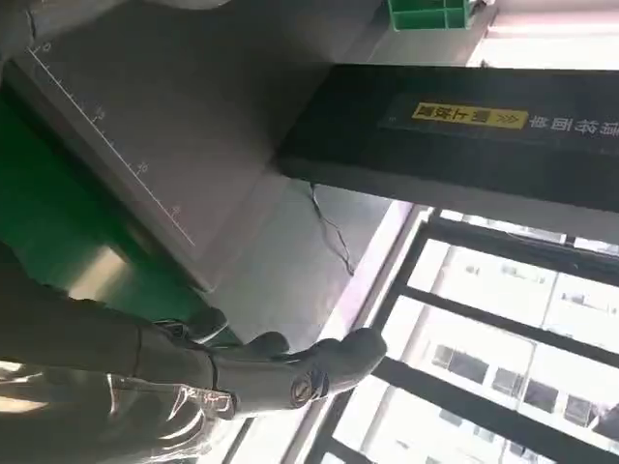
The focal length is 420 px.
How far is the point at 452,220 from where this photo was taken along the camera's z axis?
329.3 cm

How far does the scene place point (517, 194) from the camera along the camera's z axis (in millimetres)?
319

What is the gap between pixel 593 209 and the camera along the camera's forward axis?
29.5cm

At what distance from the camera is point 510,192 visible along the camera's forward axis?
0.321 metres
